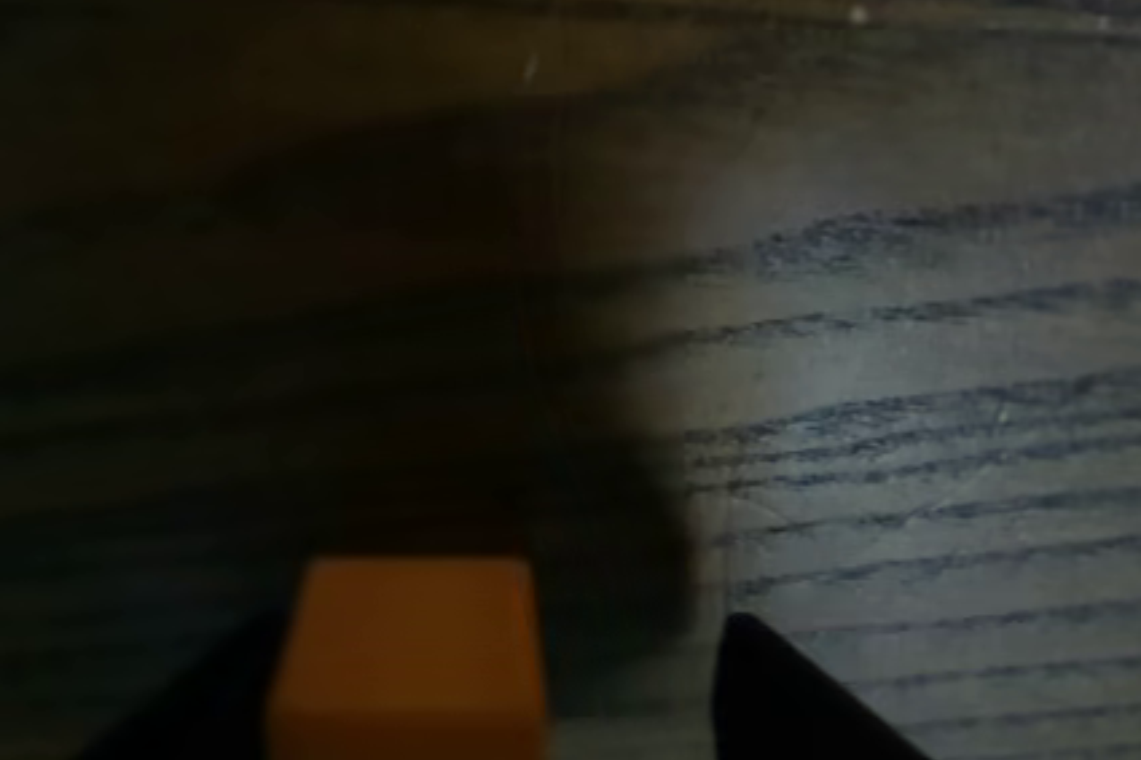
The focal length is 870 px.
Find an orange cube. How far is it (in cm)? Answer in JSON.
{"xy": [409, 721], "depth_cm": 7.5}
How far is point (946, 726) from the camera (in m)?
0.11
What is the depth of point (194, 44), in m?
0.09
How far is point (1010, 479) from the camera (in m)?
0.10
